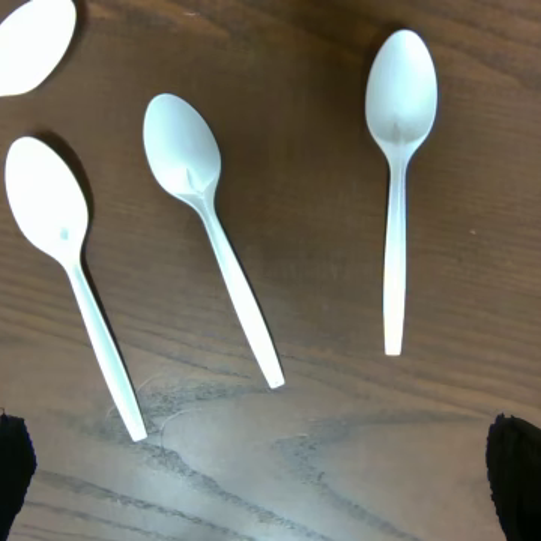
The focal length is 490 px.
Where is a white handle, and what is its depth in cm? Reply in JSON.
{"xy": [104, 344], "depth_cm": 26.2}
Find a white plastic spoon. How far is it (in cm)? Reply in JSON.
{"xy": [401, 87], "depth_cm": 25.2}
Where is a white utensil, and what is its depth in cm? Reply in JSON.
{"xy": [178, 136], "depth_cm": 25.8}
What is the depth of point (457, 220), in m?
0.264
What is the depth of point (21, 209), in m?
0.255
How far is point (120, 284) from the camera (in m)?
0.263
